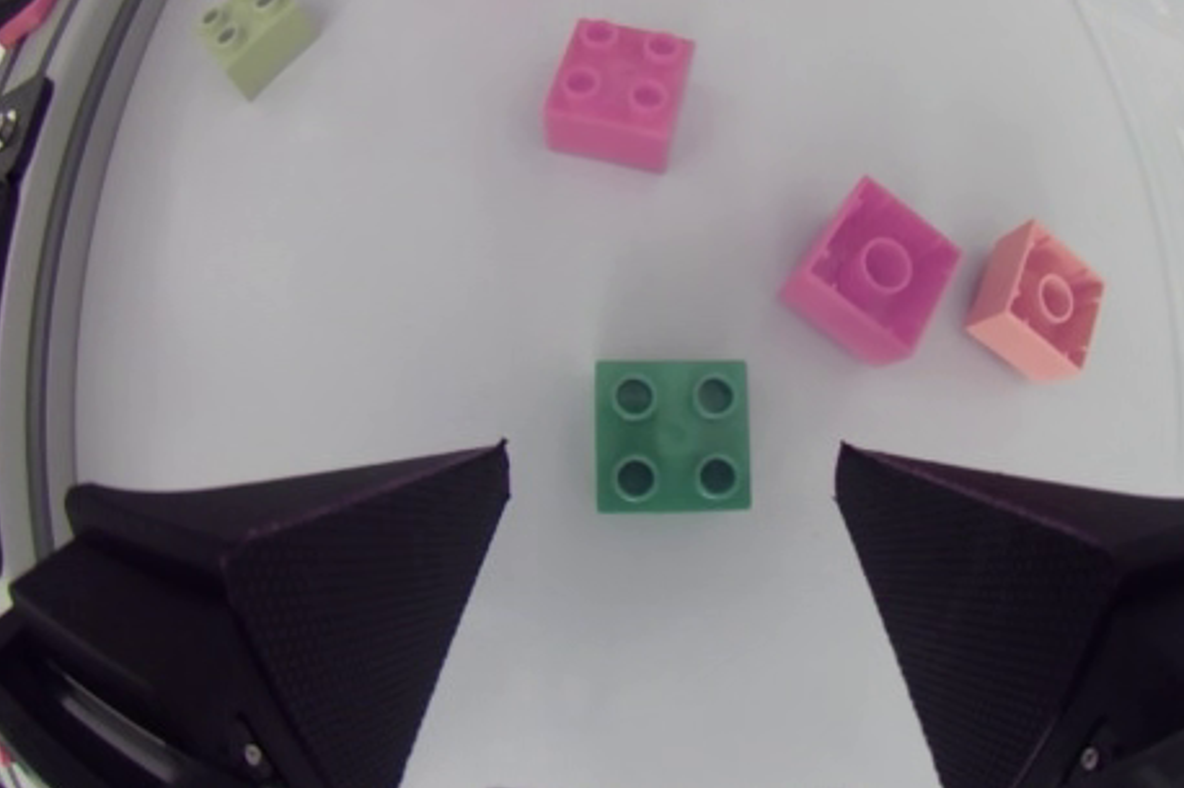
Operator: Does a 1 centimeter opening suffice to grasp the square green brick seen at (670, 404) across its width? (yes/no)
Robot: no
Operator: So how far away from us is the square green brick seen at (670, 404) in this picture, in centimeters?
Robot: approximately 11.8 centimeters
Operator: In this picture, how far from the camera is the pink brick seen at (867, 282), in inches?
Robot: approximately 5.0 inches
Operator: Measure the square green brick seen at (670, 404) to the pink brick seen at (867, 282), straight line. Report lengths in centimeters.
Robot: approximately 5.1 centimeters
